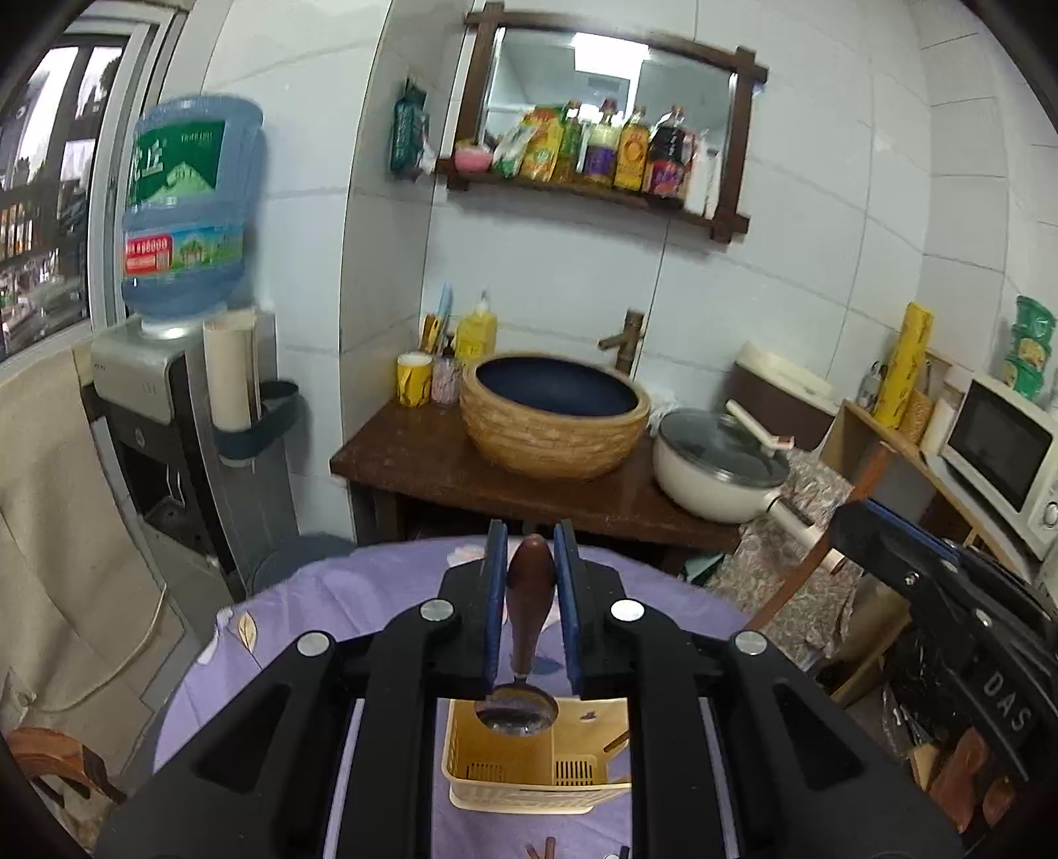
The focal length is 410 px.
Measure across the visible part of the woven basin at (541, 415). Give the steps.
True size ≈ 33.7 cm
Edge pixels: (459, 398), (640, 436)
Size in pixels = √((640 − 459)² + (436 − 398)²) = 185 px
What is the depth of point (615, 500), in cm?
72.6
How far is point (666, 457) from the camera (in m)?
0.706
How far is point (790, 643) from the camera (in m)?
0.736
